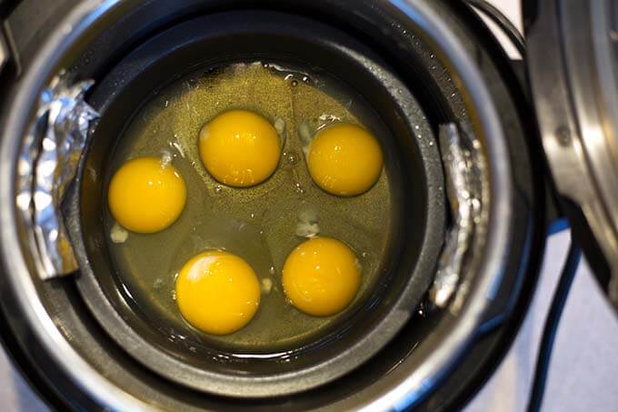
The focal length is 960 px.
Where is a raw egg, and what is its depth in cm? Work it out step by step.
Position in the image: (217, 292)
Endpoints: (181, 269), (254, 315)
Apparent size = √((254 − 181)² + (315 − 269)²) = 86 px
True size ≈ 4.2 cm
Depth = focal length × true size / apparent size = 960 × 4.2 / 86 = 46.9 cm
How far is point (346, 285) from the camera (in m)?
0.475
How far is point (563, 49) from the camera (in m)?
0.398
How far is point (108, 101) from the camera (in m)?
0.456
